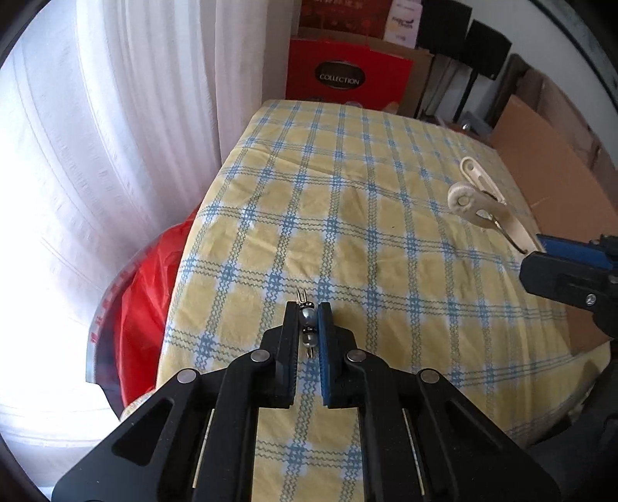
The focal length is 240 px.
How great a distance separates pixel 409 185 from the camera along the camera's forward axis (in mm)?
196

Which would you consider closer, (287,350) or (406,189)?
(287,350)

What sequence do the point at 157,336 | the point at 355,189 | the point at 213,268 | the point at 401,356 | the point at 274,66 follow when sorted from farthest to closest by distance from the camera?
the point at 274,66, the point at 157,336, the point at 355,189, the point at 213,268, the point at 401,356

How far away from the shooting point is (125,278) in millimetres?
265

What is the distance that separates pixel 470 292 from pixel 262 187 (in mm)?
176

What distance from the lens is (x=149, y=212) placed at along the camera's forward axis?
295 millimetres

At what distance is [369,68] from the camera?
41.5 cm

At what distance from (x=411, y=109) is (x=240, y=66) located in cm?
57.7

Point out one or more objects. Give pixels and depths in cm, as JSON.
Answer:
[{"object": "yellow-and-blue checked cloth", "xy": [348, 185], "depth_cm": 18.7}, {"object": "clip", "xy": [481, 201], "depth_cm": 7.2}, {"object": "red gift bag", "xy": [340, 77], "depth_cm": 44.5}, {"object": "white curtain", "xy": [116, 135], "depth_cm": 18.2}, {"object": "small pearl pin", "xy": [308, 321], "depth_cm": 11.6}, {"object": "red plastic bag", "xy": [143, 294], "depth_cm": 23.7}]

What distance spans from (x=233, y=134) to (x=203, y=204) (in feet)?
0.494

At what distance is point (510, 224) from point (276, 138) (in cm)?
21.3

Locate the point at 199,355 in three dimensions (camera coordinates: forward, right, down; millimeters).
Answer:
(112, -59, 58)

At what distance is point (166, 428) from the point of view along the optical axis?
0.138 ft

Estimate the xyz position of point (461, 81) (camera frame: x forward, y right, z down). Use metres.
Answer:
(0.684, 0.674, -0.732)

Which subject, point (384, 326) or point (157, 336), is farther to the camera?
point (157, 336)

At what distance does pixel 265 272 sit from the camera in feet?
0.468

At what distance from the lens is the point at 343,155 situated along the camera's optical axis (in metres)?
0.212

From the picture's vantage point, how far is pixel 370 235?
161 mm
